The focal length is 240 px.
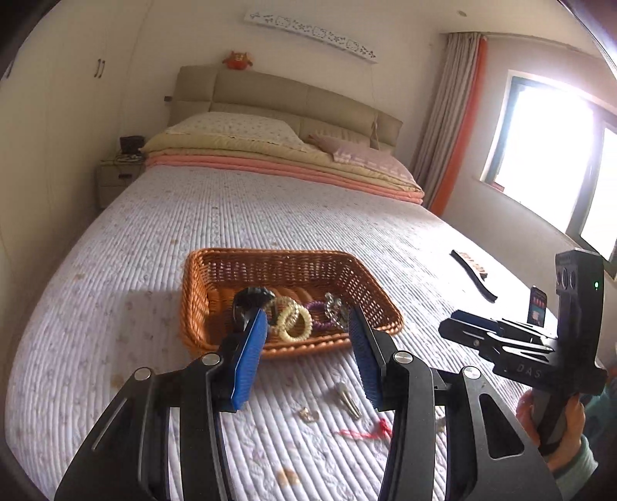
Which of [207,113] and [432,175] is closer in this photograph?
[207,113]

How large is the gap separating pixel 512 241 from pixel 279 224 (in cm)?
178.8

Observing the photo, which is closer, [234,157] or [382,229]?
[382,229]

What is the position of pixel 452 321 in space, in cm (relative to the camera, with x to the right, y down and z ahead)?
(12.2, 5.6, 16.9)

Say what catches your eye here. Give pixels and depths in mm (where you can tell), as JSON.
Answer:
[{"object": "folded blankets", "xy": [278, 162], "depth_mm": 1127}, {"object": "small ring", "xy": [309, 414]}, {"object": "red string", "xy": [384, 428]}, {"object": "white bed cover", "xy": [154, 250], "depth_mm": 390}, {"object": "silver clip", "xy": [349, 399], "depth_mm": 246}, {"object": "black brush", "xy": [474, 277], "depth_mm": 681}]

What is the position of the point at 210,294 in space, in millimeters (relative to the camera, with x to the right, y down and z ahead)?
(-145, 58, 329)

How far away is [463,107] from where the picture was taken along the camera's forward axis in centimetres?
153.6

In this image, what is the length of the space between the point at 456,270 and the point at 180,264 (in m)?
0.81

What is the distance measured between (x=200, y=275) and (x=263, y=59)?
1.82m

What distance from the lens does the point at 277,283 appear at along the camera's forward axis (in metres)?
0.39

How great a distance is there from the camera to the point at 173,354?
0.24 m

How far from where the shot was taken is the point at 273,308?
0.29 metres

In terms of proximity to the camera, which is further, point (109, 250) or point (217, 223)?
point (217, 223)

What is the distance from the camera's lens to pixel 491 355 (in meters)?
0.12

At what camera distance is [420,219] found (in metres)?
1.19

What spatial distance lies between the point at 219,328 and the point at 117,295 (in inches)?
7.13

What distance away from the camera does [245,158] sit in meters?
1.05

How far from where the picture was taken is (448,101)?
166.7 cm
